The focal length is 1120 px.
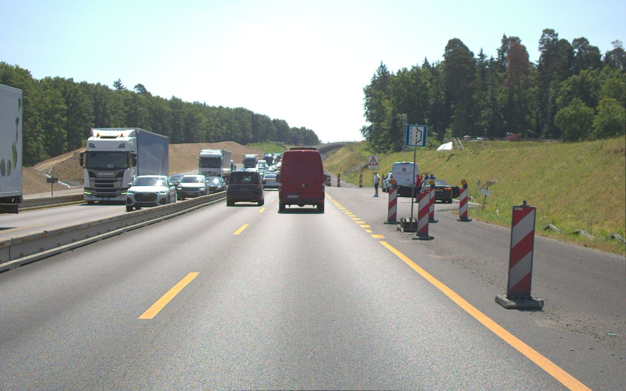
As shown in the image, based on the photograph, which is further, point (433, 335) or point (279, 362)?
point (433, 335)

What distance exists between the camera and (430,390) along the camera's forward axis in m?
8.19

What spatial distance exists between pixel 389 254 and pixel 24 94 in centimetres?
1469

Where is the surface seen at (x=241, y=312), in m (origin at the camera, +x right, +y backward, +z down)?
(-0.79, -12.75, 1.38)

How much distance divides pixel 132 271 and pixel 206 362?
29.5 feet

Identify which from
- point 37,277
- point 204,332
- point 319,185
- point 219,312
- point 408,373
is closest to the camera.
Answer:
point 408,373

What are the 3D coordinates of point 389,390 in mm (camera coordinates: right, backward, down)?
(572, -8162, 1444)

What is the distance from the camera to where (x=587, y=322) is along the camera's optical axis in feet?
40.2

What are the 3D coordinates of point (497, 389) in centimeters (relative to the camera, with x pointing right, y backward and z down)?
(137, -824, 145)

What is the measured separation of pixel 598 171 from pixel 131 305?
121 ft

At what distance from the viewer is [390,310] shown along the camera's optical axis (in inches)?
519

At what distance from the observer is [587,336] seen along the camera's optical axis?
11093mm

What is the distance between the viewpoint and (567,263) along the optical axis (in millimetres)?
20408

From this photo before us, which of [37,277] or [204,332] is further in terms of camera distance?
[37,277]

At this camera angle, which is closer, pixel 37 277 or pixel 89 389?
pixel 89 389

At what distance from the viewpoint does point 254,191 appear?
55456 mm

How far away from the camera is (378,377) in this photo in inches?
340

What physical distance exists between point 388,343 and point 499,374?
175cm

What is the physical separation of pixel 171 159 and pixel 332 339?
60.6 meters

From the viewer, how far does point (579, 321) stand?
1228 cm

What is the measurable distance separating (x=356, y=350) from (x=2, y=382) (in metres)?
3.21

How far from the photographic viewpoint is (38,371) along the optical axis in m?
8.82

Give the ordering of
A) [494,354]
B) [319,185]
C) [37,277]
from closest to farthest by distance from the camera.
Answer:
1. [494,354]
2. [37,277]
3. [319,185]
